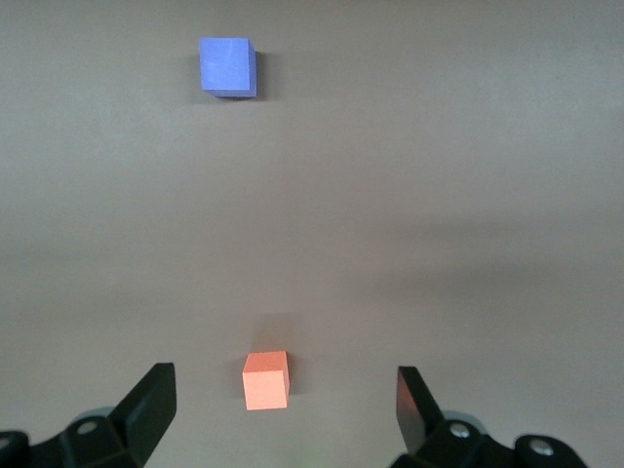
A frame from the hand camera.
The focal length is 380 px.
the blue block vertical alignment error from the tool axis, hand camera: up 24 centimeters
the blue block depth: 46 centimeters
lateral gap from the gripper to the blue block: left 9 centimeters
